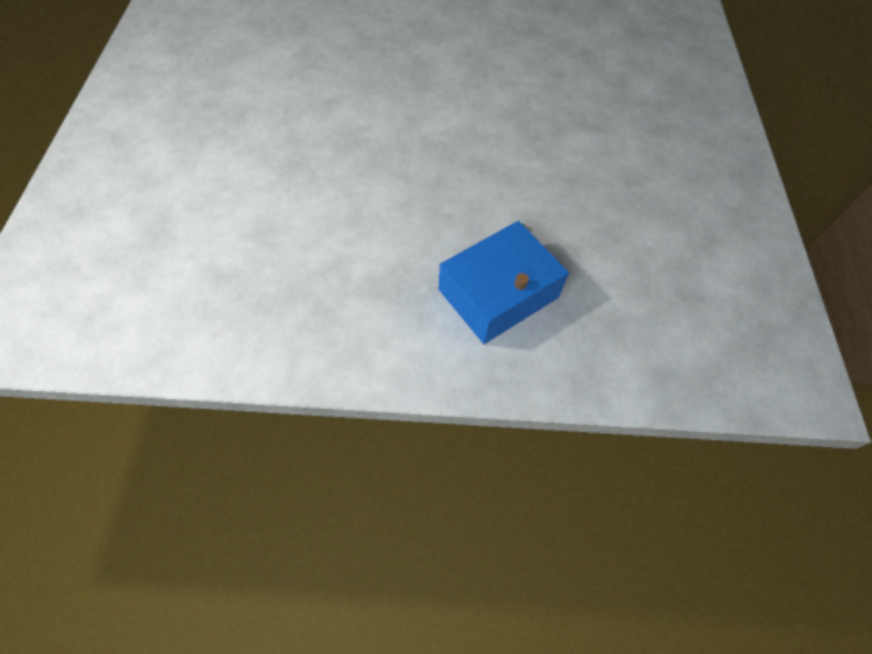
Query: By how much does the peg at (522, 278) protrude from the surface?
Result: ~14 mm
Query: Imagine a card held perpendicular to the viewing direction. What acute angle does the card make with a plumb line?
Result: ~60 deg
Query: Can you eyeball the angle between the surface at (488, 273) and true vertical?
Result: ~90 deg
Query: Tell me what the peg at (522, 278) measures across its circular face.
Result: ~15 mm
